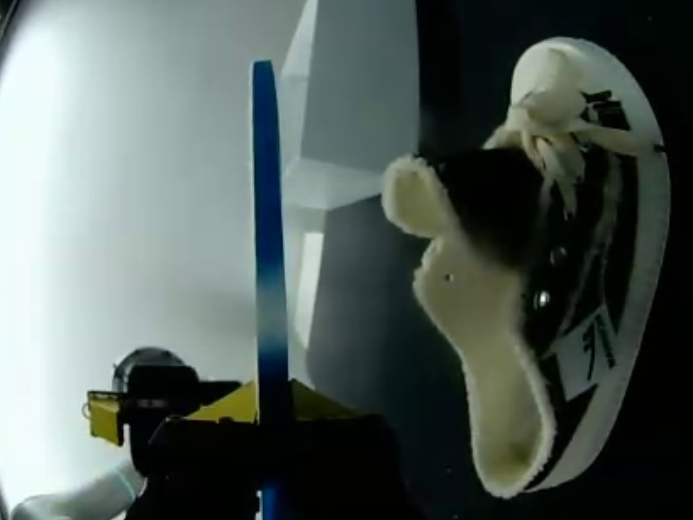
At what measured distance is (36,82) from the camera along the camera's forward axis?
1120mm

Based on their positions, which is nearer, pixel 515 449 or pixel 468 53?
pixel 515 449

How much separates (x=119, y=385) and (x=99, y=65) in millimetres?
1700

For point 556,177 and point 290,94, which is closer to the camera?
point 556,177

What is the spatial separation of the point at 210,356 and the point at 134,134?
1099mm

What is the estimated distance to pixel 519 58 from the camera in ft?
0.79

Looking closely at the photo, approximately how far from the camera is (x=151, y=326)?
4.713 feet

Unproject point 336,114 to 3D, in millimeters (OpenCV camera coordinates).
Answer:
(-7, -160, 372)

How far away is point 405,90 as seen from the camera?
0.40 m

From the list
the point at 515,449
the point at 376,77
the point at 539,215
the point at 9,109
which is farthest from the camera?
the point at 9,109

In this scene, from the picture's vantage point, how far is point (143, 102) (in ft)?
4.37

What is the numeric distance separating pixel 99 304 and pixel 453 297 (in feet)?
5.47

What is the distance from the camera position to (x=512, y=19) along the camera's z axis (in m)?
0.24

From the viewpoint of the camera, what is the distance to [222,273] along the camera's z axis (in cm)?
152.5

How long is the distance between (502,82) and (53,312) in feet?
6.11

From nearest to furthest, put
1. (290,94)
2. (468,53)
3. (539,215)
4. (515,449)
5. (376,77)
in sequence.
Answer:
(539,215) → (515,449) → (468,53) → (376,77) → (290,94)

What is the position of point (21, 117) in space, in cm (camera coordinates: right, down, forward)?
(-156.9, -73.1, 111.5)

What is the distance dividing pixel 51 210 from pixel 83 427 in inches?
44.85

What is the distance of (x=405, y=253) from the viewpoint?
1.377 ft

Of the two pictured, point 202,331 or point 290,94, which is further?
point 202,331

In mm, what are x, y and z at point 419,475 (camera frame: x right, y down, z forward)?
(83, 212, 307)

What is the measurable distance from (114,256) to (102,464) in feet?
3.88

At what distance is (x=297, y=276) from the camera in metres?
1.63
